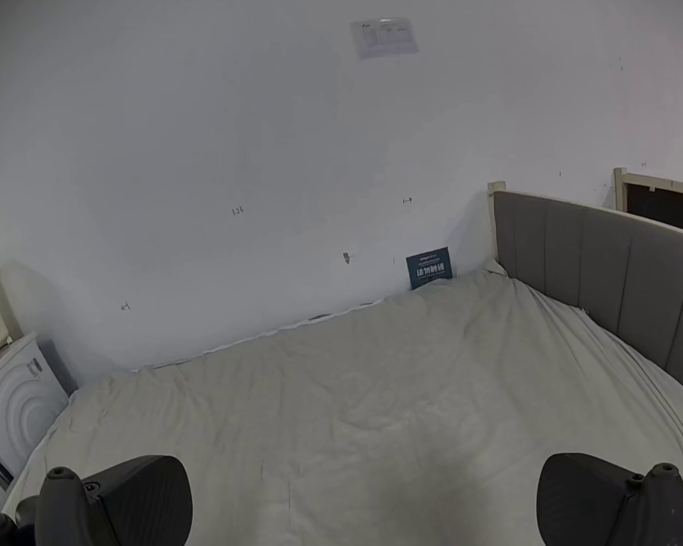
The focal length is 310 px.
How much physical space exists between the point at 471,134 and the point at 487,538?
1.230m

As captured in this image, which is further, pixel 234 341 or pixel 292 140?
pixel 234 341

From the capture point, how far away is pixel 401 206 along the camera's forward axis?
112.6 centimetres

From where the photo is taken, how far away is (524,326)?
0.696m

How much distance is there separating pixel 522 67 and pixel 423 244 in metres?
0.897

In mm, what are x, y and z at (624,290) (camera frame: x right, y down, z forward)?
(597, 20, 475)

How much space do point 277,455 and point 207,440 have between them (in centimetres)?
21.2

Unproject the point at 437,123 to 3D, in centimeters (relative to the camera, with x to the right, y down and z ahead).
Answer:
(34.4, -56.6, 104.3)

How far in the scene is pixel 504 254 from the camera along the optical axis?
3.375 feet

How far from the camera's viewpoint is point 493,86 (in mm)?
1001

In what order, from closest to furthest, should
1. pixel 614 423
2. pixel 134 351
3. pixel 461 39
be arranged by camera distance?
pixel 614 423 < pixel 461 39 < pixel 134 351

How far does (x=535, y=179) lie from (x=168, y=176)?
57.37 inches

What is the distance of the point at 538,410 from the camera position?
460 millimetres

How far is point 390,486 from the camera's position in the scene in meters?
0.425

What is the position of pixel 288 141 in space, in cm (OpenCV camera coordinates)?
(-18.9, -46.1, 103.0)

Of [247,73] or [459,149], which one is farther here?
[459,149]

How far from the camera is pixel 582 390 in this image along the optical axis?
44.8 centimetres

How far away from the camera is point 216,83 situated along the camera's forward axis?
939 mm

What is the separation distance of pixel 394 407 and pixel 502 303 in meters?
0.486

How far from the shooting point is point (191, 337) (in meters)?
1.197

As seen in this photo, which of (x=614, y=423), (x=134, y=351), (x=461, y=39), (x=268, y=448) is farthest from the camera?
(x=134, y=351)

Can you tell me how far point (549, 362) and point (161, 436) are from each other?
983 mm

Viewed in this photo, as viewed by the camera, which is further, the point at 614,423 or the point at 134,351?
the point at 134,351
